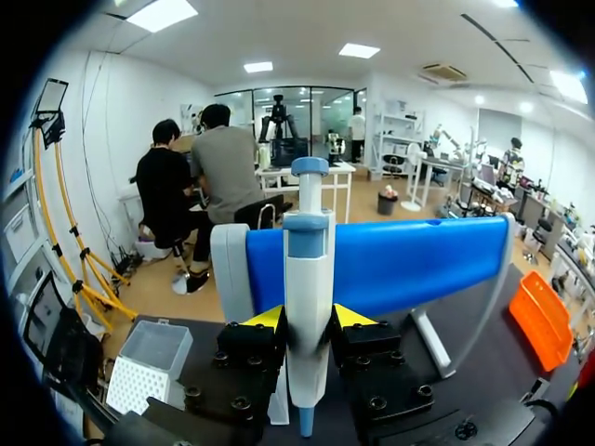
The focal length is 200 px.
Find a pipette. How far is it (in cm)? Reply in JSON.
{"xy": [307, 307], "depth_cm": 9.1}
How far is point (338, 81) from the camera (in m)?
4.17
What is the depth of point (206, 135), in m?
0.96
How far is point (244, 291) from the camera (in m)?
0.12
